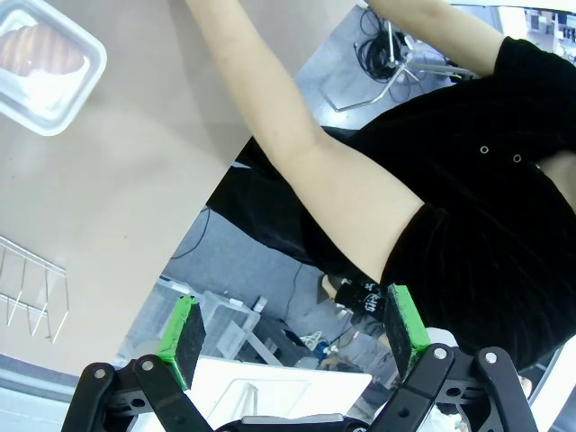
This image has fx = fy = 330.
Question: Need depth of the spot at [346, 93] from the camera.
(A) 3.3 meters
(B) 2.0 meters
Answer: (B) 2.0 meters

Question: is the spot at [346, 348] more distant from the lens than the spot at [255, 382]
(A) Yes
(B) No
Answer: (A) Yes

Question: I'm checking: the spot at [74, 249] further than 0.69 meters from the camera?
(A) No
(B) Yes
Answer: (A) No

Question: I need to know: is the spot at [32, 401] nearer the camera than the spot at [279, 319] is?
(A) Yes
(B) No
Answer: (A) Yes

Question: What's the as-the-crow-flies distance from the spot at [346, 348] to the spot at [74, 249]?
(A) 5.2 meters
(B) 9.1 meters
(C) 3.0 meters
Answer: (C) 3.0 meters

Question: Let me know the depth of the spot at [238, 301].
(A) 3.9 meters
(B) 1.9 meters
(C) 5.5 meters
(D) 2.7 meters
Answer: (B) 1.9 meters

